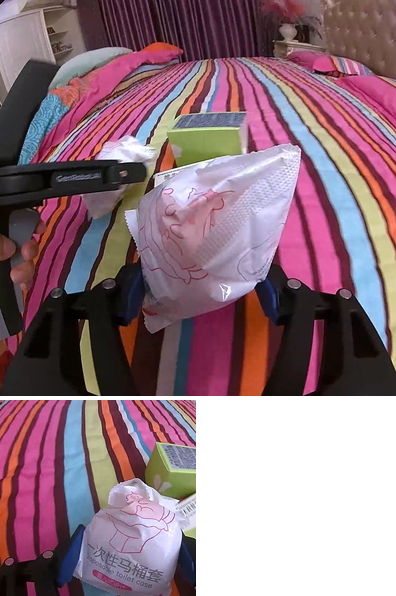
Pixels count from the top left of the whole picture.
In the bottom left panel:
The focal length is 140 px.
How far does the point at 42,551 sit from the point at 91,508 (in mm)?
73

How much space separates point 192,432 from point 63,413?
12.08 inches

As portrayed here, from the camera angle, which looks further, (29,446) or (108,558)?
(29,446)

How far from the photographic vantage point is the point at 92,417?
25.6cm

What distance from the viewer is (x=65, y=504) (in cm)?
16.3

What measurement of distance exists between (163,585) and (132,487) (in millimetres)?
71

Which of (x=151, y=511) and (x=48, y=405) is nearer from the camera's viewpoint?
(x=151, y=511)

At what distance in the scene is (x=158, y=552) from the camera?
0.229 feet

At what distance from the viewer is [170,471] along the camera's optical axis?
0.122 metres

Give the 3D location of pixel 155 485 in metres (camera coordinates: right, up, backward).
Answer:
(0.065, 0.014, -0.152)

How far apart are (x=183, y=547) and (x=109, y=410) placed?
303 millimetres

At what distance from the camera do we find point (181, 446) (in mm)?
144

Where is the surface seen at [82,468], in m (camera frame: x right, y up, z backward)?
(-0.022, 0.039, -0.190)

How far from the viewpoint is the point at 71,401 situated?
0.300 m

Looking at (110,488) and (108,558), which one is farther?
(110,488)

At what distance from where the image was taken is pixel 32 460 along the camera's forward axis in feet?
0.640

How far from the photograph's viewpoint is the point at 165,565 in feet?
0.225
